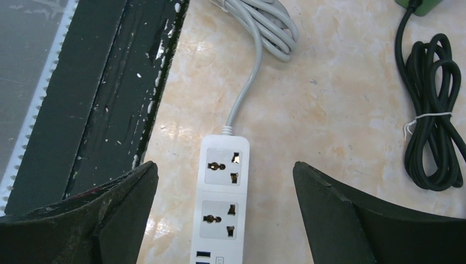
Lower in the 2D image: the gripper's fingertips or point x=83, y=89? the gripper's fingertips
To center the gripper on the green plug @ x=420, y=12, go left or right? right
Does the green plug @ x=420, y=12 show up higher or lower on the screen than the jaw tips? higher
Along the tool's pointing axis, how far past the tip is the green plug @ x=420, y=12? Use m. approx. 0.216 m
